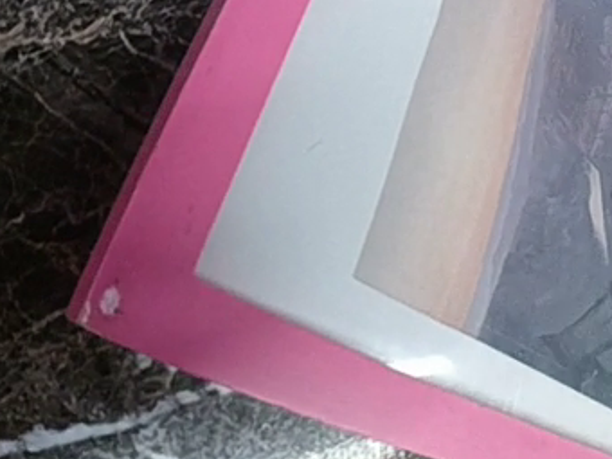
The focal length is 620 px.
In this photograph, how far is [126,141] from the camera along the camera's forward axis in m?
0.151

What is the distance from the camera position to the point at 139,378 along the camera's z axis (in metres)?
0.150

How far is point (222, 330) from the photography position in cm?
14.7

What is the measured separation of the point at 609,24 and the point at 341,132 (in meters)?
0.168

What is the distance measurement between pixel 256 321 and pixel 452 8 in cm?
12.6

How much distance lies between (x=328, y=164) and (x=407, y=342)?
0.189 ft

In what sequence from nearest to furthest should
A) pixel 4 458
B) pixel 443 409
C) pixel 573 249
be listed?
pixel 4 458, pixel 443 409, pixel 573 249

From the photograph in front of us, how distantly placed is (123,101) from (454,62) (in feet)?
0.361

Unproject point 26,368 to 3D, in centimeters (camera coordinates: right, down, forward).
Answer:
(-6.7, 3.4, 13.6)

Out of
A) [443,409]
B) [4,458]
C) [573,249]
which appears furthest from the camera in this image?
[573,249]

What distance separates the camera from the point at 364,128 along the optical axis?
178 millimetres

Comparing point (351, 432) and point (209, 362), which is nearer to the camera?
point (209, 362)

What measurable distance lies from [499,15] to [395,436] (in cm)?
15.1

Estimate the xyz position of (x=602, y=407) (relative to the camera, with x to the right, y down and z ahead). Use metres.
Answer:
(0.125, 0.075, 0.233)

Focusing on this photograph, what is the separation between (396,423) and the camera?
0.563 ft

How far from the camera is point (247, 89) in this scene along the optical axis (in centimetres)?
15.0

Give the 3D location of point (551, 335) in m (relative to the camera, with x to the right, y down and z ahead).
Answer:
(0.092, 0.040, 0.217)

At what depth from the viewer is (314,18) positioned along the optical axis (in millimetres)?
169

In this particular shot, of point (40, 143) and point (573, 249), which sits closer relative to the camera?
point (40, 143)

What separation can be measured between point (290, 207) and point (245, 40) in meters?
0.045

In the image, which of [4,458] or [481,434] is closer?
[4,458]

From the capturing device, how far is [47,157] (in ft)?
0.462

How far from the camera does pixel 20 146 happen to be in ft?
0.451
